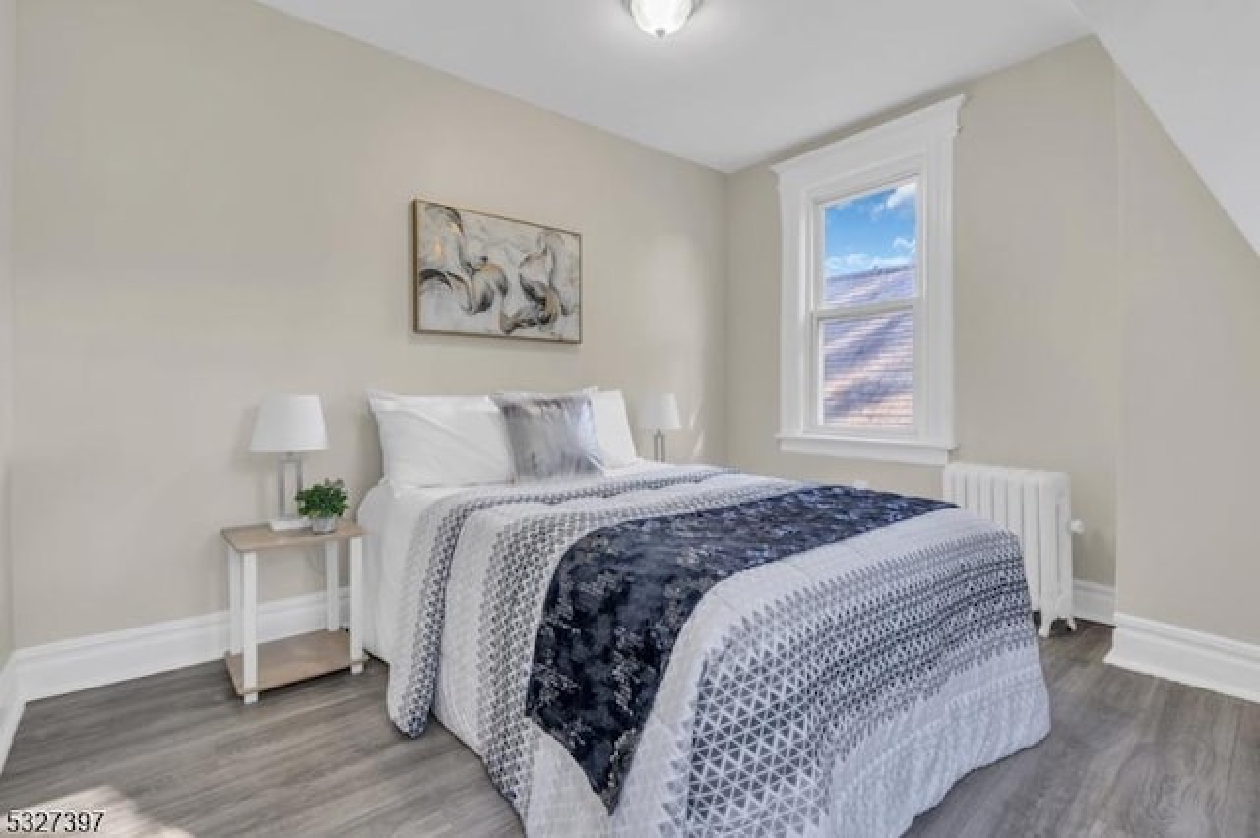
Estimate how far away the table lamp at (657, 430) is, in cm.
366.2
